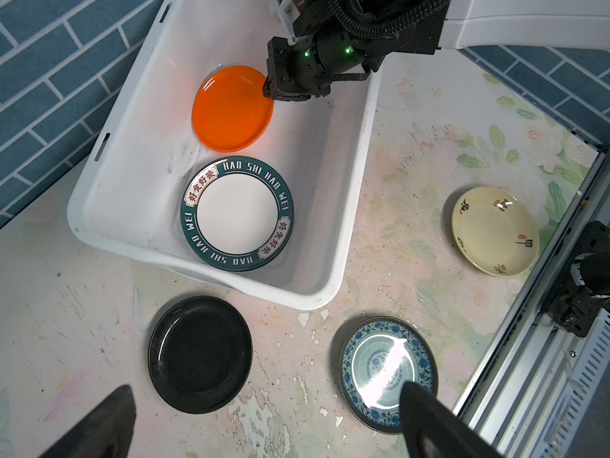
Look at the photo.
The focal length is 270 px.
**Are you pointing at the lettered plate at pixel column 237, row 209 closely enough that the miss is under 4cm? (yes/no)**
No.

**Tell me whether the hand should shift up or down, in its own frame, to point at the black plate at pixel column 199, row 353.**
Down.

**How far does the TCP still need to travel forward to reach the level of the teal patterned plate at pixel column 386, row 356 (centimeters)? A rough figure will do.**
Approx. 23cm.

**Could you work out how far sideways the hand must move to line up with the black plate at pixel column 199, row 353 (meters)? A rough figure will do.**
Left by 0.09m.

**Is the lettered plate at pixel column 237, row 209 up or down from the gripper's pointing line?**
Down.

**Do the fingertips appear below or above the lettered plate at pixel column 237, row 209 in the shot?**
Below.

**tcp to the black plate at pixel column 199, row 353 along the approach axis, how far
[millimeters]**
Approx. 228mm.

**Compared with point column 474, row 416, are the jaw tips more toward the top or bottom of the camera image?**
Top.

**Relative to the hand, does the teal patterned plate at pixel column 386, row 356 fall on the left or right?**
Right.

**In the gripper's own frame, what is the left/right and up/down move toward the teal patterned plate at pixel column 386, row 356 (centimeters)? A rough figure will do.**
Right by 19cm; down by 25cm.

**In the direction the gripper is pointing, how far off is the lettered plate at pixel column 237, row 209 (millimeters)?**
Approx. 355mm.

